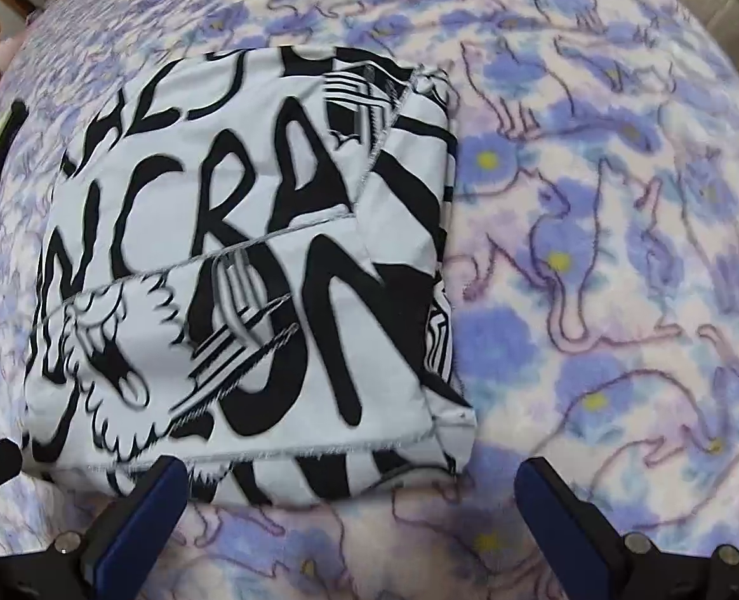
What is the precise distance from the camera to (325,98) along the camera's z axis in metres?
0.205

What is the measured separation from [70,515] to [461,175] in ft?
1.298

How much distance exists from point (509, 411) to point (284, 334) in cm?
12.1

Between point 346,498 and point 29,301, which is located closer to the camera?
point 346,498

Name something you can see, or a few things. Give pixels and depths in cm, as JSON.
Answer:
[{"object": "purple cat-print blanket", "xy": [637, 290], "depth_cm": 18.8}]

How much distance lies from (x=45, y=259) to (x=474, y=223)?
0.303 meters

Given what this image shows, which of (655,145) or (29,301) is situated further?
(29,301)

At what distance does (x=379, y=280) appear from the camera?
6.99 inches

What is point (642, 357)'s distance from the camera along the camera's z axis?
17.9 cm

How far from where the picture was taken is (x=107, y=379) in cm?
18.1

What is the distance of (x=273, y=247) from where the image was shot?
0.628 ft

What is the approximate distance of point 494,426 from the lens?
188mm

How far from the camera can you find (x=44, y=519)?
8.52 inches

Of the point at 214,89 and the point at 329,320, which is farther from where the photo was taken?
the point at 214,89

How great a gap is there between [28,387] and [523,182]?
35.0cm

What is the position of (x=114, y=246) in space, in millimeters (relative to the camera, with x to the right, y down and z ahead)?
(-159, -38, 206)

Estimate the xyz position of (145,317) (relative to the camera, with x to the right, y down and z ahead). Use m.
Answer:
(-0.120, 0.007, 0.185)

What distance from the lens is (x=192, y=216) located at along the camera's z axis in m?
0.209
